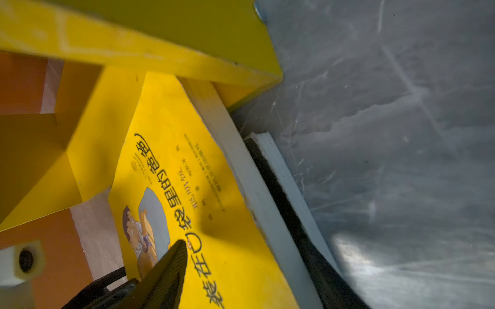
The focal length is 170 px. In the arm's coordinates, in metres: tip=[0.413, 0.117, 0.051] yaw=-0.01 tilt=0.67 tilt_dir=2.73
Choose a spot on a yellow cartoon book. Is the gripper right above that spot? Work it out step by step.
Yellow cartoon book: pixel (176, 197)
Spot straight below the gripper: (239, 248)
Gap right in the image ≈ -0.045 m
Gap up in the image ≈ 0.018 m
Image right, in the arm's axes = (cos(yaw), sin(yaw)) = (cos(-0.01), sin(-0.01)) = (1.000, -0.010)
Image up, in the arm's axes = (-sin(yaw), cos(yaw)) = (0.010, 1.000)
Move = gap right · image right + gap up · image up = -0.045 · (1.000, -0.010) + 0.018 · (0.010, 1.000) = (-0.045, 0.018) m
Target = tip + move = (0.413, 0.117) + (-0.045, 0.018) = (0.368, 0.135) m
Length of the move = √((-0.045)² + 0.018²) = 0.048 m
Lined up (within 0.02 m)? 0.048 ≥ 0.02, so no
